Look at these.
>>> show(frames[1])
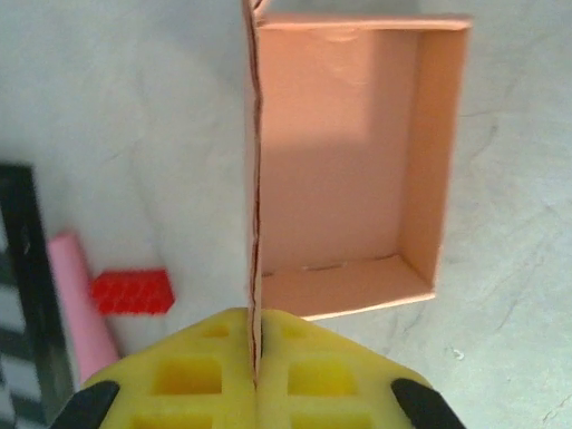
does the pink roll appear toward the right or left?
left
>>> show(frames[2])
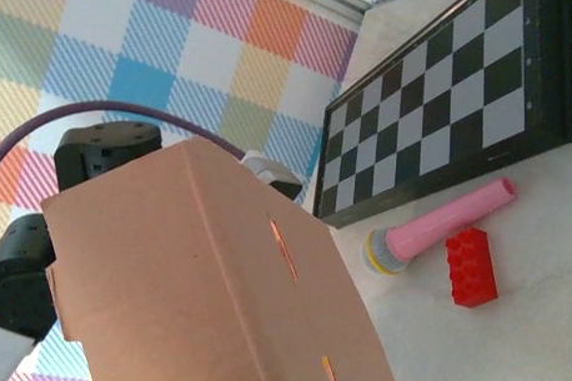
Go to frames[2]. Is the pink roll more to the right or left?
right
